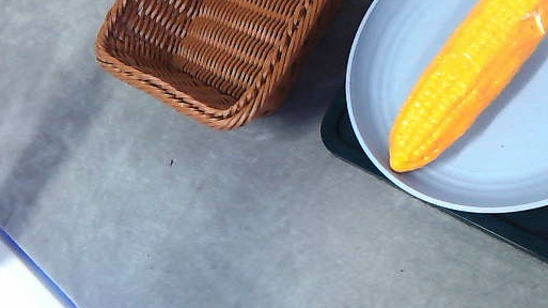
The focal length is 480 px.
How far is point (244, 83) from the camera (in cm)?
39.5
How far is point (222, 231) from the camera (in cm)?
37.9
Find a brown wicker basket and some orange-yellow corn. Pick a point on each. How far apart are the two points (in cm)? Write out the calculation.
Brown wicker basket: at (213, 43), depth ≈ 42.2 cm
Orange-yellow corn: at (510, 21), depth ≈ 27.4 cm
Gap in the image plane ≈ 20.9 cm
Depth gap = 42.2 - 27.4 = 14.8 cm
Straight-line distance = √(gap in the image plane² + depth gap²) = √(20.9² + 14.8²) = 25.6 cm
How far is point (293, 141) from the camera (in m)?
0.376
